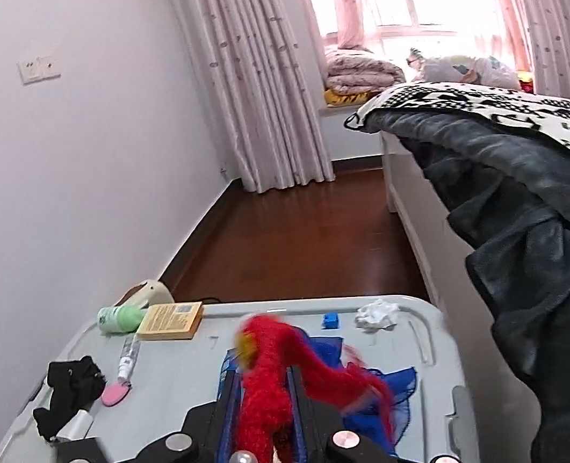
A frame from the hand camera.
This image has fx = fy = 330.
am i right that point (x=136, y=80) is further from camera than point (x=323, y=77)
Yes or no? No.
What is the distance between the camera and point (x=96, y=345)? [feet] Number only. 1.7
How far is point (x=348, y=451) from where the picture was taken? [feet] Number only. 0.2
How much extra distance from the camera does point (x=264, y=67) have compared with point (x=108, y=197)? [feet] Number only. 2.4
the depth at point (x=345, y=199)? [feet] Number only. 6.0
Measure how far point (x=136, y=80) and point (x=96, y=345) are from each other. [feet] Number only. 4.0
